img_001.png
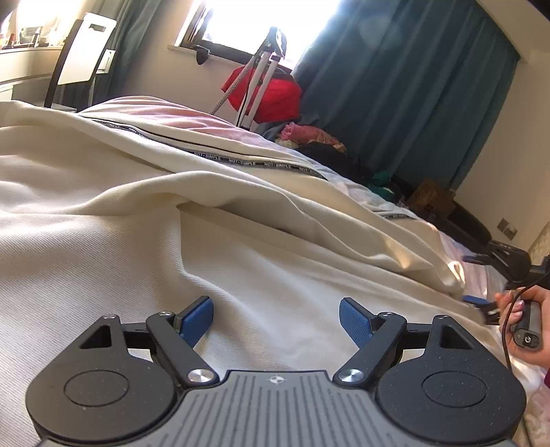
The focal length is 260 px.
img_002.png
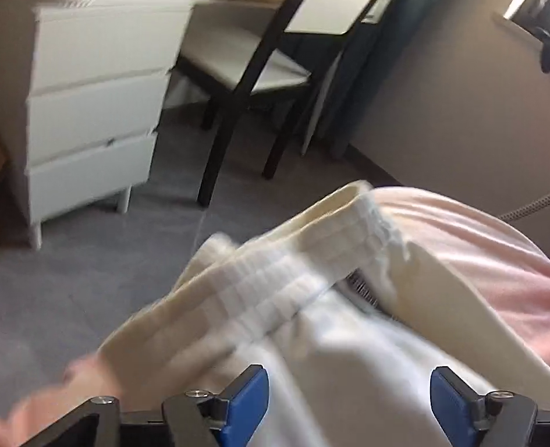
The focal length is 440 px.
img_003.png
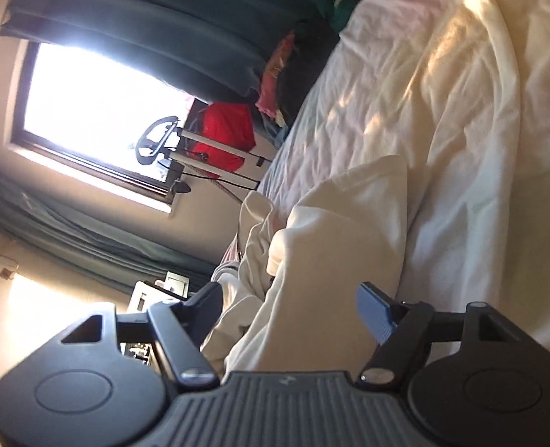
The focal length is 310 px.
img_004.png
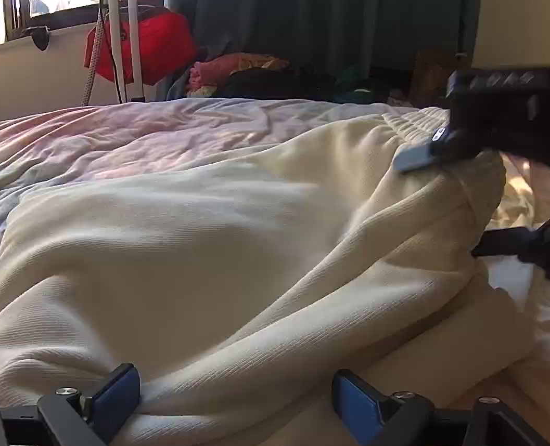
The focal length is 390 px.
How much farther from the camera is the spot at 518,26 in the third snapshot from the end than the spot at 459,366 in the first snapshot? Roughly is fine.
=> 120 centimetres
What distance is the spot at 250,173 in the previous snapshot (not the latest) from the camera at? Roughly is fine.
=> Around 146 centimetres
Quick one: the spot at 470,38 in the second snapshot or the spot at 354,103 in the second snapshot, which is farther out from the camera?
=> The spot at 354,103 in the second snapshot
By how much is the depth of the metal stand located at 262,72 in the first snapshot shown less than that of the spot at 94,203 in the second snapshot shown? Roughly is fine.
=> 26 centimetres
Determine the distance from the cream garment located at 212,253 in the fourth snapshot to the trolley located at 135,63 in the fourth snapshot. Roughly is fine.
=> Around 129 centimetres
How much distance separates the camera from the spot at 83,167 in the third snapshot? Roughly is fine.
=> Around 181 centimetres
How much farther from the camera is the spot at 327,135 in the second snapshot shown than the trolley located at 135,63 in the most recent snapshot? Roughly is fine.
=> 54 centimetres
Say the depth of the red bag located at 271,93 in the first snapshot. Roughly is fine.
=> Around 113 centimetres
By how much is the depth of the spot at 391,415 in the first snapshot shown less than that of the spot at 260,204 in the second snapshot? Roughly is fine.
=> 138 centimetres
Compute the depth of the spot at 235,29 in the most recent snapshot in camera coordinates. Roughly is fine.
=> Around 153 centimetres
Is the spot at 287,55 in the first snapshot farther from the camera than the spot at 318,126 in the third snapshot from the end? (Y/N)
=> N
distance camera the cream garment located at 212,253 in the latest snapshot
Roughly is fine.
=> Around 19 centimetres
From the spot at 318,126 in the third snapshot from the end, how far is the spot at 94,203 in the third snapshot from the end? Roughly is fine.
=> Around 94 centimetres
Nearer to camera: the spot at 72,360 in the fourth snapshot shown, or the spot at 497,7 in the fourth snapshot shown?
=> The spot at 72,360 in the fourth snapshot shown
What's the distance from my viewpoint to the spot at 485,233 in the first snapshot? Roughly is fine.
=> Around 133 centimetres
